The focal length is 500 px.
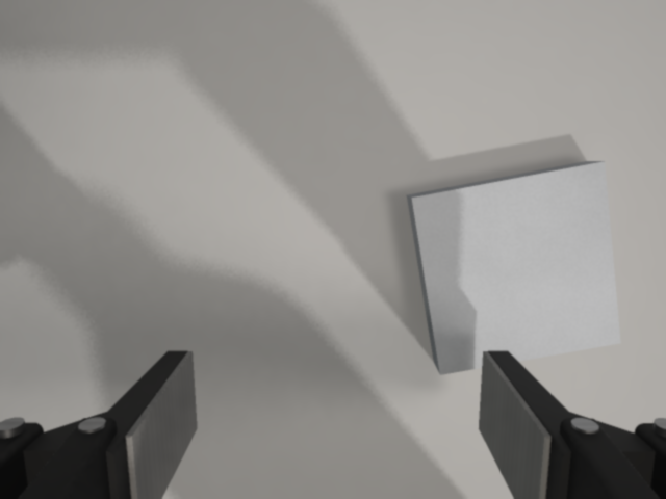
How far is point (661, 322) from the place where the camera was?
0.499ft

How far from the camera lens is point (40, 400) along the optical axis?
15.6 centimetres

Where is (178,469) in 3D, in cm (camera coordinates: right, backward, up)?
(-5.0, -16.1, -7.1)

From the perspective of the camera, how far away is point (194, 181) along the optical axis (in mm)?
144

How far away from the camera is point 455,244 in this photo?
13.8 cm

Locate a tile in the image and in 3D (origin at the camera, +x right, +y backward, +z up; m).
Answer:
(517,265), at (0.051, -0.139, -0.004)

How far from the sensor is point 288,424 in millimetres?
158

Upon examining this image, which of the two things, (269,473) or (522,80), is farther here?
(269,473)

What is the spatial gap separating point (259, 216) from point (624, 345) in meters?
0.12

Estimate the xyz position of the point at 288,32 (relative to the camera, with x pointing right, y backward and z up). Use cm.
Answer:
(-1.2, -13.7, 5.9)

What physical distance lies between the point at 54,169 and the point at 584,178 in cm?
14.7

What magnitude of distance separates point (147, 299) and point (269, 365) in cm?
4.2

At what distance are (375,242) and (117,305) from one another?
8.0 cm

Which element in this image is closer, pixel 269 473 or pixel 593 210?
pixel 593 210

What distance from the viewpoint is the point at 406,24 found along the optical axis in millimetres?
136

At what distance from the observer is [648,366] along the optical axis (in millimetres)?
155

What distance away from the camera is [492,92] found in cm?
14.0
